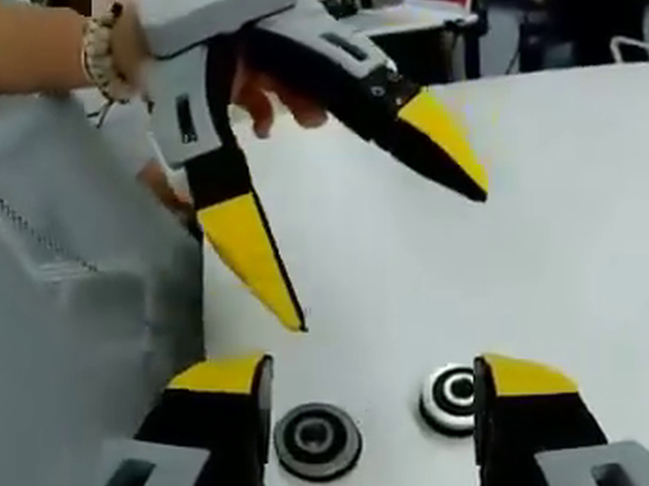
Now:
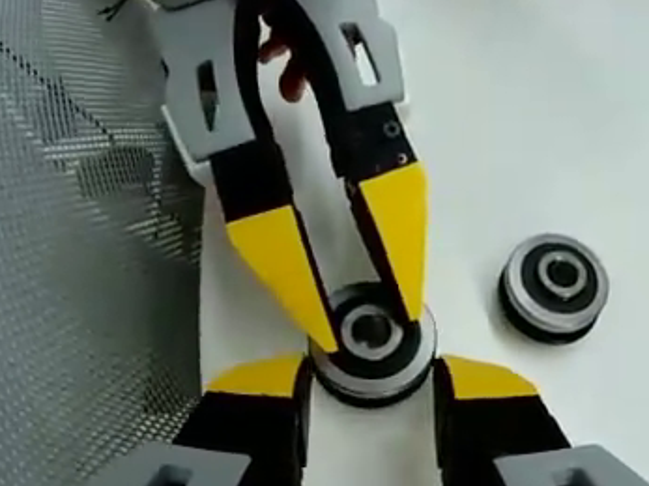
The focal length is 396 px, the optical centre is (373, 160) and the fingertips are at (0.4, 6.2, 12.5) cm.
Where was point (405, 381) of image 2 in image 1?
[340, 465]
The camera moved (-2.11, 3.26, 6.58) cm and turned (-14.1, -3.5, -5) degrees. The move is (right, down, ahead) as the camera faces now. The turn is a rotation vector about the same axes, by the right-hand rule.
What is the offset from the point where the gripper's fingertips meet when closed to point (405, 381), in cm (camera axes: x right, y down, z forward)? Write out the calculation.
Same point in image 1: (340, 465)
Lens distortion: too large to triangulate
Depth ~ 10.8 cm
Right of the camera ~ 1.0 cm
Down from the camera ~ 6.8 cm
From the fingertips = (right, down, depth) - fingertips = (1.0, 6.8, 10.8) - (0.4, 6.2, 12.5) = (0.6, 0.6, -1.7) cm
Between the fingers? yes
